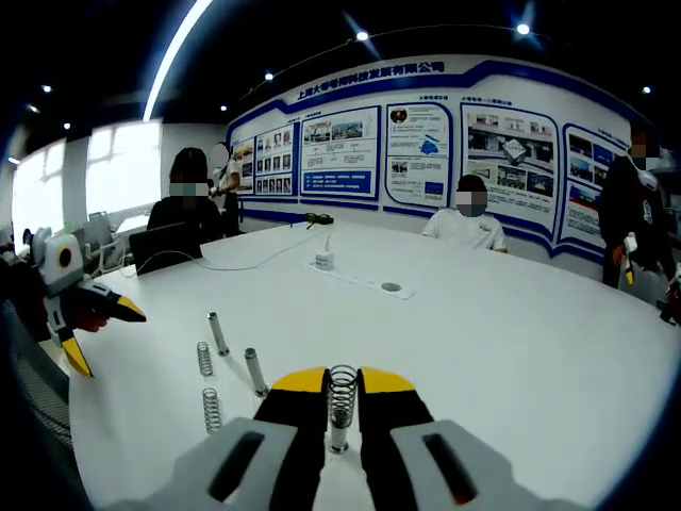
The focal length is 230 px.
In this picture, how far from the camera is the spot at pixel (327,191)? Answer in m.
The spot at pixel (327,191) sits about 2.699 m away.
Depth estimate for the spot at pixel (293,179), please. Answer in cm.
It's about 300.0 cm away.
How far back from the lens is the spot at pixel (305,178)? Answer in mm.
2843 mm from the camera.
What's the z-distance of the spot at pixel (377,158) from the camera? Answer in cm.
The spot at pixel (377,158) sits about 217.6 cm away.
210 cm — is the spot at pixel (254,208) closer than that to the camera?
no
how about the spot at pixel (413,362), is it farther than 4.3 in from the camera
yes
